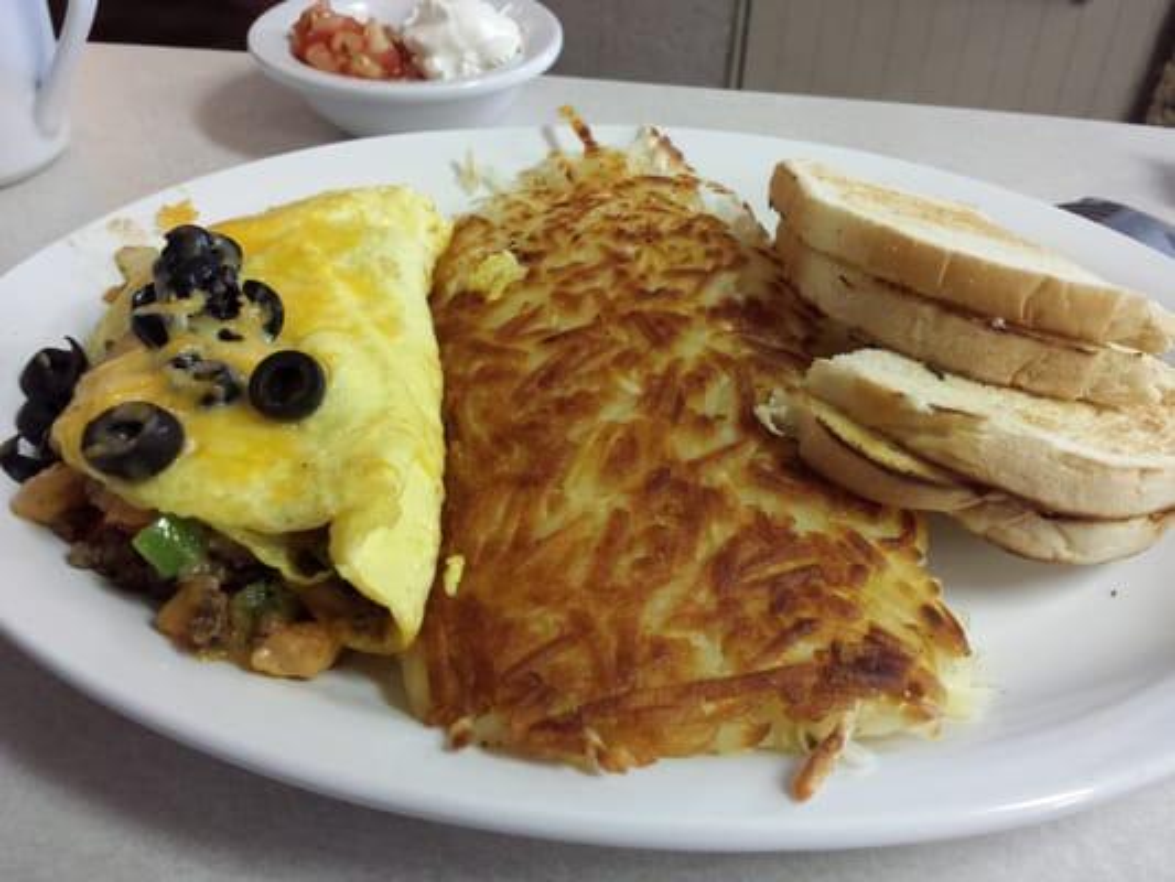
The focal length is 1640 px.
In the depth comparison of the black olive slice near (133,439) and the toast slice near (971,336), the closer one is the black olive slice.
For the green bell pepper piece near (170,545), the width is 1.4 cm.
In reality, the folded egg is 9.0 cm wide.
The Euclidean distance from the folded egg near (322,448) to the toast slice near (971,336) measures 17.2 cm.
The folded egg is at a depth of 37.6 cm.
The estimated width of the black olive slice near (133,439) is 2.2 cm.
